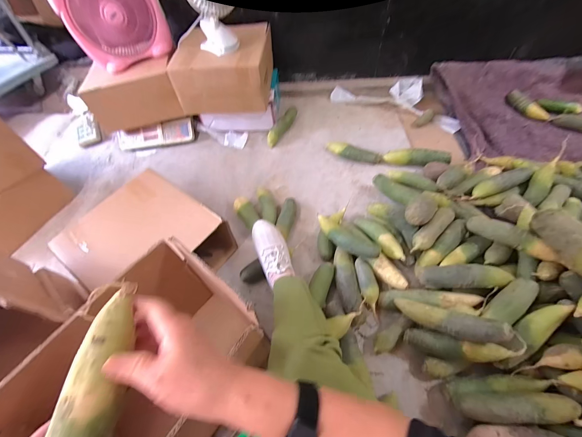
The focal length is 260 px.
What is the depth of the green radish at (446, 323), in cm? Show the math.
Edge pixels: (397, 309), (513, 336)
Real size ≈ 28.1 cm
Apparent size = √((513 − 397)² + (336 − 309)²) = 119 px
Depth = focal length × real size ÷ apparent size = 260 × 28.1 ÷ 119 = 61.4 cm
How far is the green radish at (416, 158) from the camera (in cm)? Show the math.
Edge pixels: (382, 156), (451, 156)
Real size ≈ 26.6 cm
Apparent size = 451 − 382 = 69 px
Depth = focal length × real size ÷ apparent size = 260 × 26.6 ÷ 69 = 100.2 cm
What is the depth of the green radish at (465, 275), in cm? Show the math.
Edge pixels: (417, 278), (513, 276)
Real size ≈ 25.3 cm
Apparent size = √((513 − 417)² + (278 − 276)²) = 96 px
Depth = focal length × real size ÷ apparent size = 260 × 25.3 ÷ 96 = 68.5 cm
